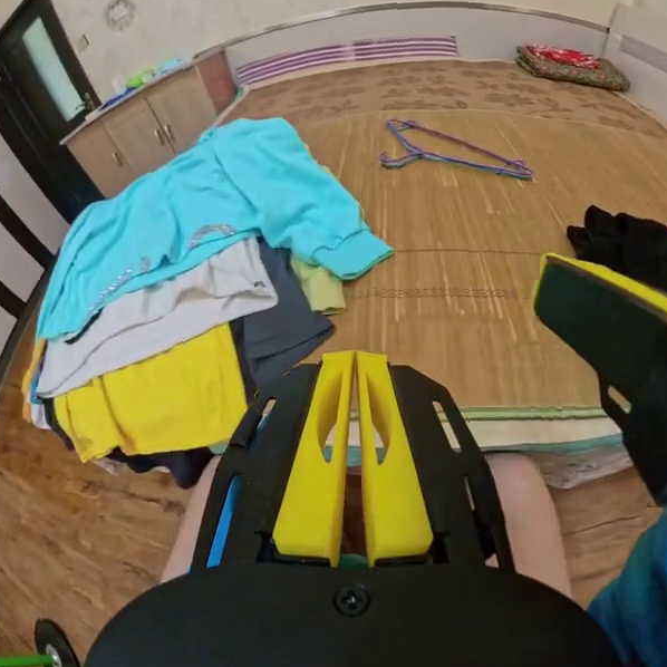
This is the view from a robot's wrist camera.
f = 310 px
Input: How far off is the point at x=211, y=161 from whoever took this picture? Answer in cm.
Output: 56.3 cm or so.
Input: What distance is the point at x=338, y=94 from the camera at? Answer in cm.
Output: It's roughly 121.4 cm from the lens.
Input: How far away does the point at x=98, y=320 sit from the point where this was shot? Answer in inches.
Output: That's 20.3 in.
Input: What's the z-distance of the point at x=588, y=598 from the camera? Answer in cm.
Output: About 48.9 cm from the camera.
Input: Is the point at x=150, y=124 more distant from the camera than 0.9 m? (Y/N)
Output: Y.
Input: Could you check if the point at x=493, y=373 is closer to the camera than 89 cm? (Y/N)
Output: Y.
